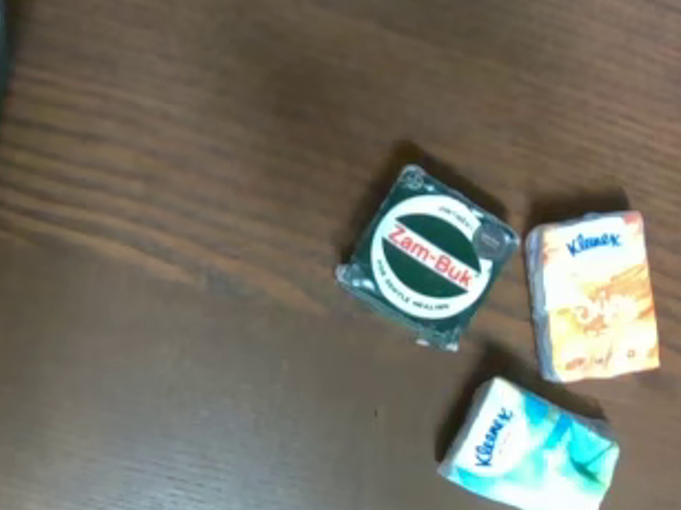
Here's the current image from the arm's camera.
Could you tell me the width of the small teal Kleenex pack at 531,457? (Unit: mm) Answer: 48 millimeters.
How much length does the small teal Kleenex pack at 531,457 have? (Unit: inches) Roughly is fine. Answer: 3 inches.
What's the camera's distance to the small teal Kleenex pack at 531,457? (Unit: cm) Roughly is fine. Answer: 32 centimeters.
